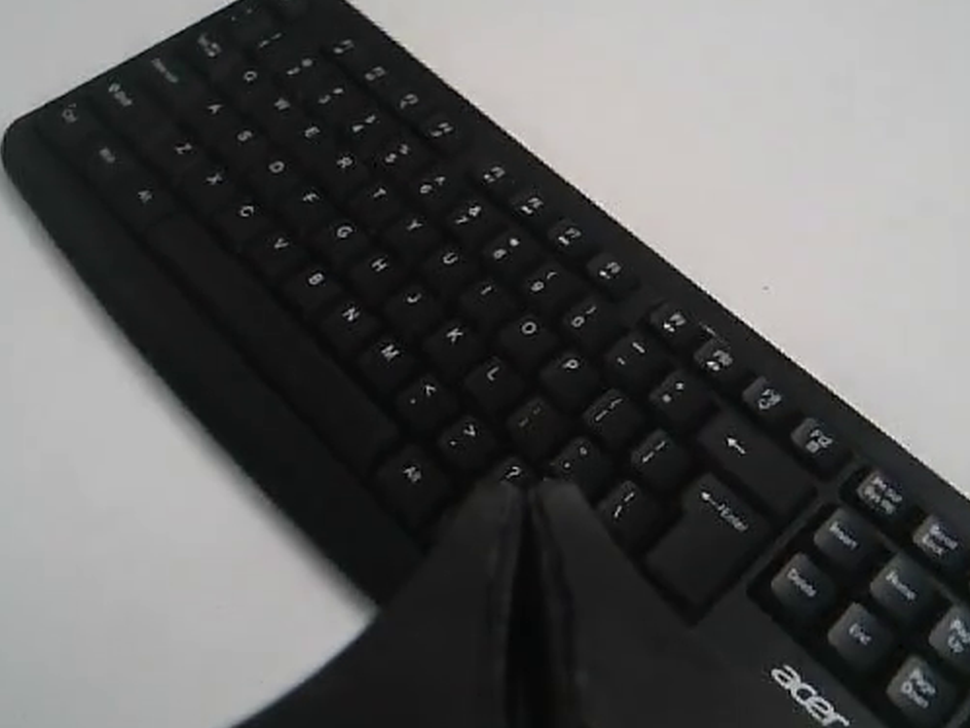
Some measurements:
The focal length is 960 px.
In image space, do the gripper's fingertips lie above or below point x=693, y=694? above
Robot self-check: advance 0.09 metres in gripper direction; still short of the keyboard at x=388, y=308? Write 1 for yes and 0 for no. 1
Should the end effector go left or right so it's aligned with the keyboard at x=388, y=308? left
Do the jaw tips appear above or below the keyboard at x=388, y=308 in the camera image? below
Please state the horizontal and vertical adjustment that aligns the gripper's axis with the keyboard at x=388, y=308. 0.039 metres left / 0.027 metres down
